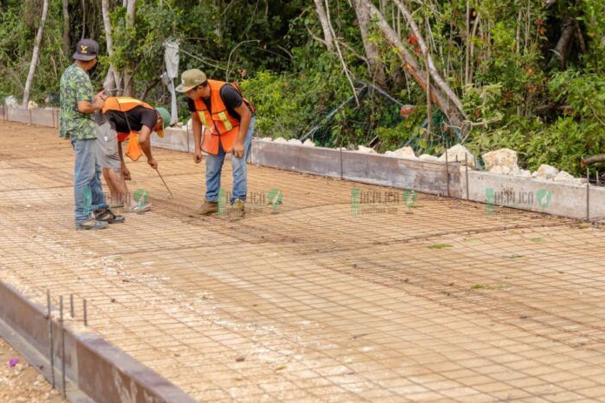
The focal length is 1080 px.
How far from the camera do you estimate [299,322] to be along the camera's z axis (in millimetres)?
7122

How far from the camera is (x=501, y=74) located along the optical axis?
44.2 ft

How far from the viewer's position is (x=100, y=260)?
9.13 metres

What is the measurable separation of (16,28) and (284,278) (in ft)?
80.6

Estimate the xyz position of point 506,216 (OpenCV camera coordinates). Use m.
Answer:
(2.07, 0.15, 10.99)

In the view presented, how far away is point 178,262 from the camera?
29.7ft

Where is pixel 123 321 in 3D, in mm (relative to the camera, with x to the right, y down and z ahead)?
(-1174, 787, 7123)

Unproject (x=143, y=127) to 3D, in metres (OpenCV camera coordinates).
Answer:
(-1.60, -0.74, 10.92)

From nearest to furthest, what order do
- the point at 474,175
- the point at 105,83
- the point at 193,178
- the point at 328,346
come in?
the point at 328,346 < the point at 474,175 < the point at 193,178 < the point at 105,83

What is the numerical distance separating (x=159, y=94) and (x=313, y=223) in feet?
43.2

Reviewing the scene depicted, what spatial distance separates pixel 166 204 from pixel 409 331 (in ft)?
19.5

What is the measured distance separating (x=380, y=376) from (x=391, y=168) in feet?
24.2

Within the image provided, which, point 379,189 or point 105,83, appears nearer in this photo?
point 379,189

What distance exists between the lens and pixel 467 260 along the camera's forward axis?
8934 millimetres

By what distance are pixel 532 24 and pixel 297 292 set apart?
720cm

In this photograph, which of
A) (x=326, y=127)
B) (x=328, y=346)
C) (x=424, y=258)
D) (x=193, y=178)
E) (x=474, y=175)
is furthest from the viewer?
(x=326, y=127)

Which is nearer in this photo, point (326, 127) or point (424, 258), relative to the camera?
point (424, 258)

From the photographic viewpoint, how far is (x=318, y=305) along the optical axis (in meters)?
7.58

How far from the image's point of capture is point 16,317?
721 centimetres

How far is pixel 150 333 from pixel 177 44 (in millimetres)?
14526

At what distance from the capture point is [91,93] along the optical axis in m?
10.2

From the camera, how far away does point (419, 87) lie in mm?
16055

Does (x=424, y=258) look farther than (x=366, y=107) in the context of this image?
No
